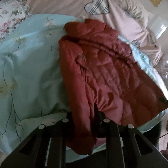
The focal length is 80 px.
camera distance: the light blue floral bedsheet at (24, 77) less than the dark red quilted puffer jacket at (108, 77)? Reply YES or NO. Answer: YES
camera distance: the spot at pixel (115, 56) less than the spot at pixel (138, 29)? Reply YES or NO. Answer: YES
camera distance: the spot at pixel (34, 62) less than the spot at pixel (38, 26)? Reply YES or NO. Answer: YES
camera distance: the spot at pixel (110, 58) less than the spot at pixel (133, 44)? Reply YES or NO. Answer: YES
